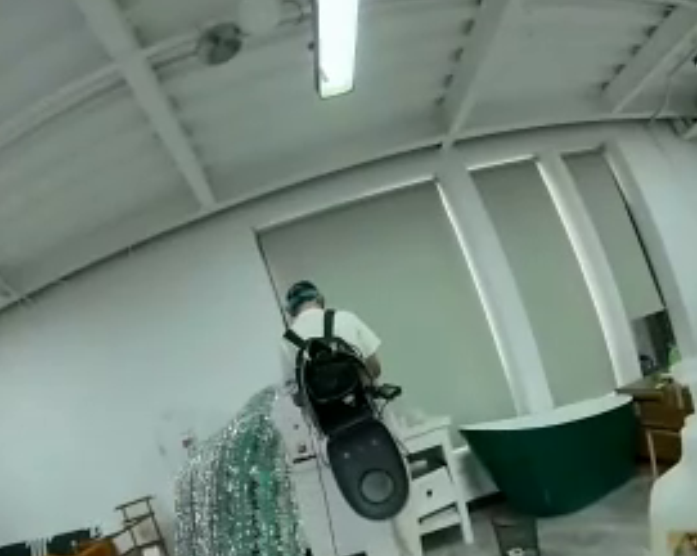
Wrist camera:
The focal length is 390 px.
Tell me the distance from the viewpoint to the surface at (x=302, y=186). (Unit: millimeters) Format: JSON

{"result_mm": 3188}

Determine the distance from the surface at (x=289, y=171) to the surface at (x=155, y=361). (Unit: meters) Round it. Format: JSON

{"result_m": 1.74}

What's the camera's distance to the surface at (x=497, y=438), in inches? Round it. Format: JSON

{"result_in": 87}

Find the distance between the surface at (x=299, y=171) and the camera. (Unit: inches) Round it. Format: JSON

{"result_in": 116}

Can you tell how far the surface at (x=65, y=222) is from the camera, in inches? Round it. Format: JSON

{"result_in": 95}

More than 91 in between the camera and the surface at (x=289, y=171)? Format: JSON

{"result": true}

